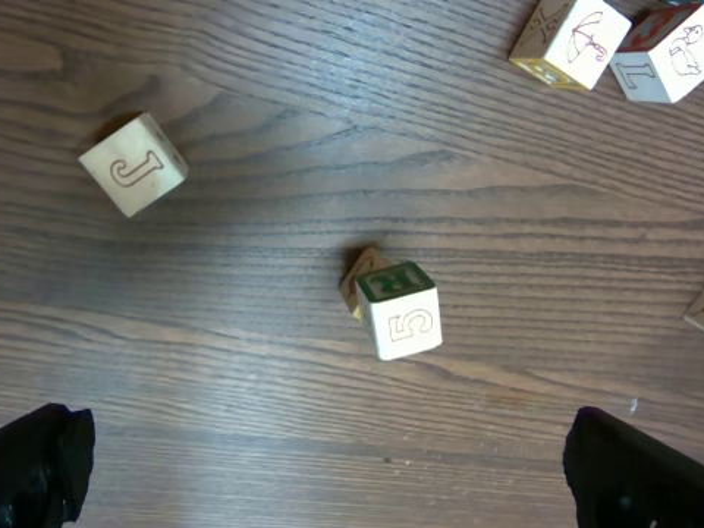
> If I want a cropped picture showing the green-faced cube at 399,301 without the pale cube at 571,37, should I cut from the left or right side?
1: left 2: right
2
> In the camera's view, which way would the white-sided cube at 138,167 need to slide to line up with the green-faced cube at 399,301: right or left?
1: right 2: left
1
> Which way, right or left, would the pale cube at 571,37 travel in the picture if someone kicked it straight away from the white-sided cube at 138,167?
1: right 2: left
1
